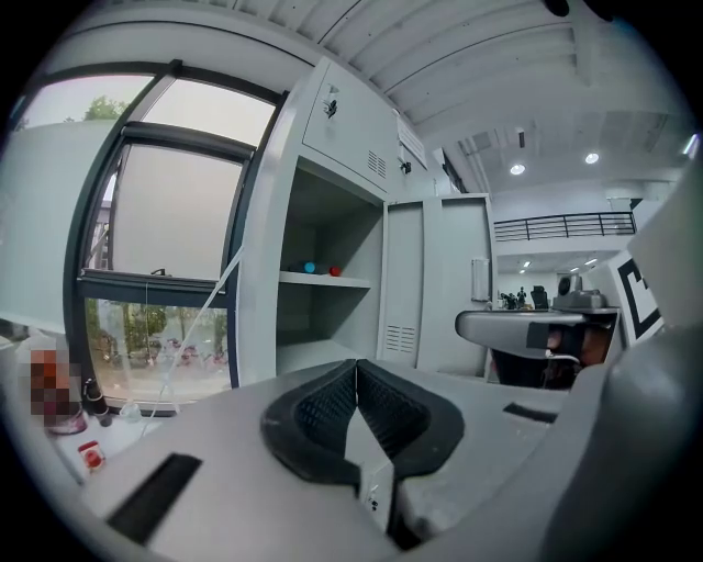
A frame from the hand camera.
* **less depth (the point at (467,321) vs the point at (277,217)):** point at (467,321)
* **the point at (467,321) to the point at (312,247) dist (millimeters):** 677
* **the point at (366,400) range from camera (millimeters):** 91
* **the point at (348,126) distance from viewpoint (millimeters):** 328
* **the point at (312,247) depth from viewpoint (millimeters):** 714
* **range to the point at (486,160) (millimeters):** 3600
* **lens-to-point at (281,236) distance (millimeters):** 240
